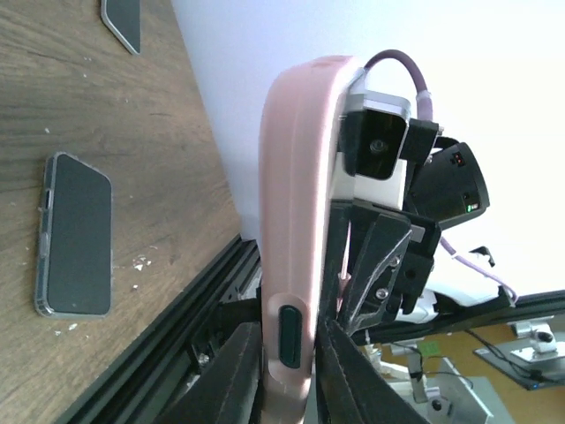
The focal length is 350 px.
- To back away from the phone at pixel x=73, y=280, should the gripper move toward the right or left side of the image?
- Right.
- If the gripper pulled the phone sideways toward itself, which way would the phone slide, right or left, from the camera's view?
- Right.
